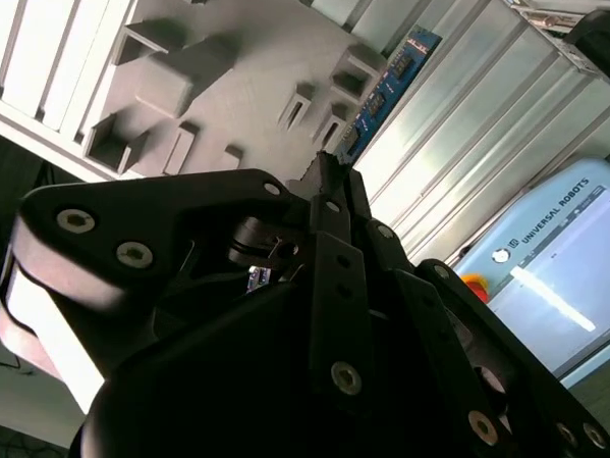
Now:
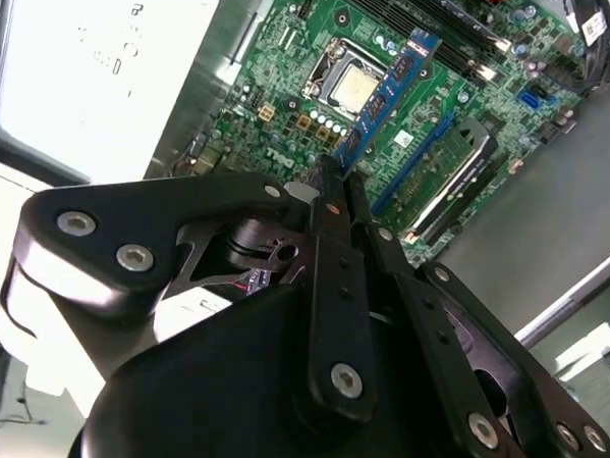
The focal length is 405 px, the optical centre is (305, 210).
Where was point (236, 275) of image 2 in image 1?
on the gripper
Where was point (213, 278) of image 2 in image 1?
on the gripper
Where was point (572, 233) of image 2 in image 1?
out of view
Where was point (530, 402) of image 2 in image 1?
on the gripper
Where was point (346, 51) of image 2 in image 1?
out of view
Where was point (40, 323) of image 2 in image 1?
on the gripper
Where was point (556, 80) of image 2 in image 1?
out of view
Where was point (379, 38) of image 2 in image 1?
out of view
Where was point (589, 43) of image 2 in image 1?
out of view
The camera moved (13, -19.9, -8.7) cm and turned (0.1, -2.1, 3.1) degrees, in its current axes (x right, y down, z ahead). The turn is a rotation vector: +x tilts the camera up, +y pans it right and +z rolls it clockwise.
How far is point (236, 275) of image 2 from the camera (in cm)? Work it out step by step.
Same point in image 1: it moves with the camera, so can't triangulate
Estimated depth ≈ 11.3 cm
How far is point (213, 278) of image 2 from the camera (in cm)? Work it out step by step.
Same point in image 1: it moves with the camera, so can't triangulate
Estimated depth ≈ 10.9 cm
